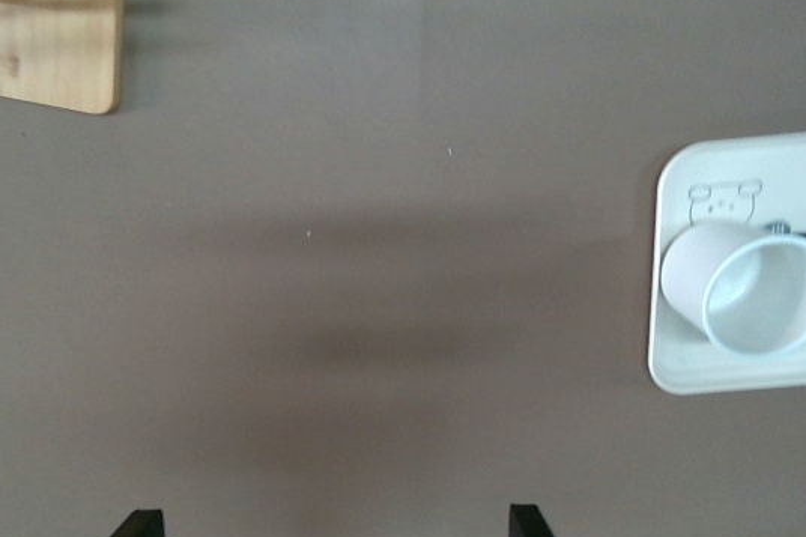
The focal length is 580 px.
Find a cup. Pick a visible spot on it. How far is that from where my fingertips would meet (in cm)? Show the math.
Where the fingertips would meet: at (341, 520), depth ≈ 16.4 cm
Cup: at (758, 289), depth ≈ 48.7 cm
Forward = object depth - fingertip depth = 48.7 - 16.4 = 32.3 cm
Right of the fingertips ≈ 33.1 cm
Down from the fingertips ≈ -7.1 cm
Total distance = √(forward² + right² + down²) = √(32.3² + 33.1² + (-7.1)²) = 46.8 cm
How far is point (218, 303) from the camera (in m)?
0.505
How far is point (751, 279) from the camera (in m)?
0.495
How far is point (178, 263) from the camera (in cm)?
49.4
